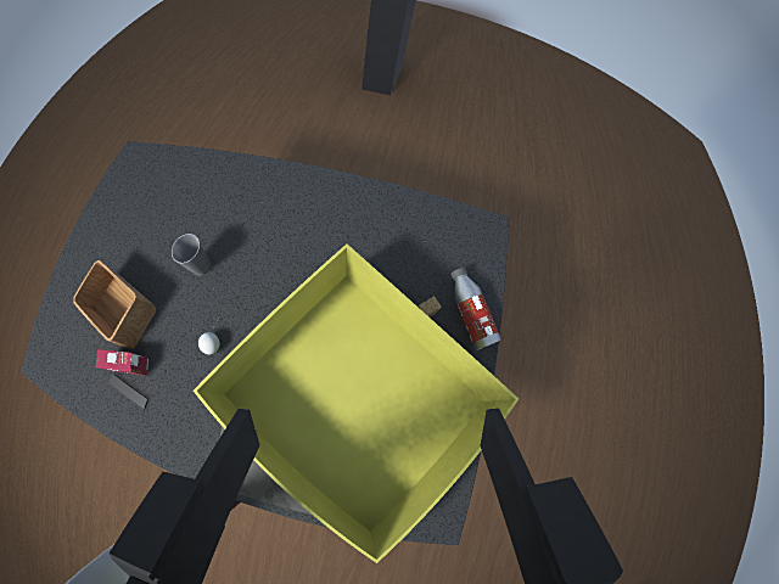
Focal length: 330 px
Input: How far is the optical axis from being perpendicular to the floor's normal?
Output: about 69°
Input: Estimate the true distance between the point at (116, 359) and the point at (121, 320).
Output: about 0.074m
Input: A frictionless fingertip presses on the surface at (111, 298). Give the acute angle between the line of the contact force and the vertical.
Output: about 0°
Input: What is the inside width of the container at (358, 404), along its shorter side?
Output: about 0.316m
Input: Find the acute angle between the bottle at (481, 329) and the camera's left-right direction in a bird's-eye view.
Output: about 71°
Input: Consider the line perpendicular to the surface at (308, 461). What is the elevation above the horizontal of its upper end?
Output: about 90°
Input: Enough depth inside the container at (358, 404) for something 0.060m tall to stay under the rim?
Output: yes
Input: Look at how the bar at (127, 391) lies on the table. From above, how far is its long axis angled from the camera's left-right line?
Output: about 20°
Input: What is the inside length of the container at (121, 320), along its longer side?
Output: about 0.151m
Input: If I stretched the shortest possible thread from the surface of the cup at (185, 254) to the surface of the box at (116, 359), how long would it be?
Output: about 0.187m
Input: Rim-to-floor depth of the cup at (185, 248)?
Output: about 0.080m
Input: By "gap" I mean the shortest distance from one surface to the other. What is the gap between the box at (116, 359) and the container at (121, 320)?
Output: about 0.015m
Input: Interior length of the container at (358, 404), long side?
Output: about 0.351m
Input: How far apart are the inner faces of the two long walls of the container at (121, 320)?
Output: about 0.097m
